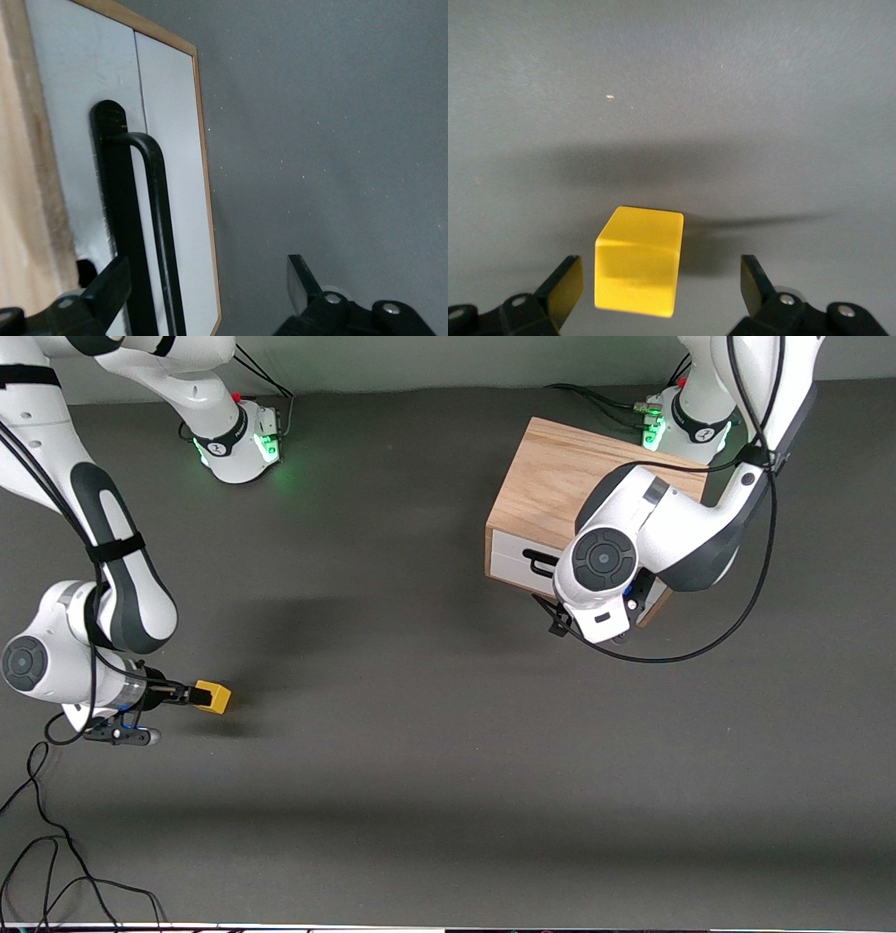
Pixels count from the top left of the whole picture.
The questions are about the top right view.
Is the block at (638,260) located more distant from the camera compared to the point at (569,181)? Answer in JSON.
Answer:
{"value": false}
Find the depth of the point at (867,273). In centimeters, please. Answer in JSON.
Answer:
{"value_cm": 19.9}
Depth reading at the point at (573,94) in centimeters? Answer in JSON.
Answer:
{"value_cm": 18.3}
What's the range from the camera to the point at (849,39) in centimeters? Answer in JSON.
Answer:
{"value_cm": 16.2}
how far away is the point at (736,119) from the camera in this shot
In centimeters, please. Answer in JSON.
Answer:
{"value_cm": 17.9}
